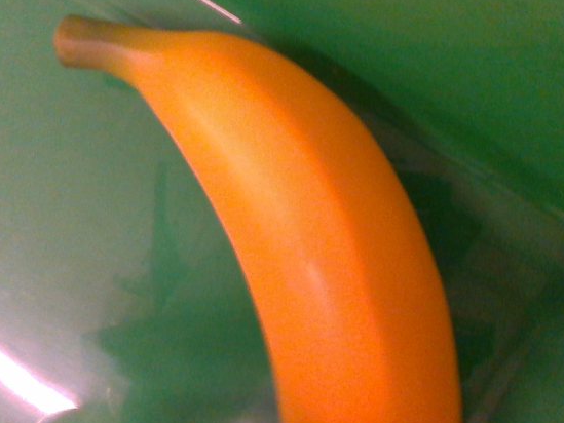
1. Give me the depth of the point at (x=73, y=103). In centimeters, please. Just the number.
14.8
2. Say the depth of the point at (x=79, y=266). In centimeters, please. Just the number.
15.0
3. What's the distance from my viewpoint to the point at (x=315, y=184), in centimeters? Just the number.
10.9
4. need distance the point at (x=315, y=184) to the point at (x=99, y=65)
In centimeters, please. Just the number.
5.4
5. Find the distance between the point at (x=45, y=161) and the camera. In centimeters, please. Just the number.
14.9
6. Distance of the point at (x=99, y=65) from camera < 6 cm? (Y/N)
N.
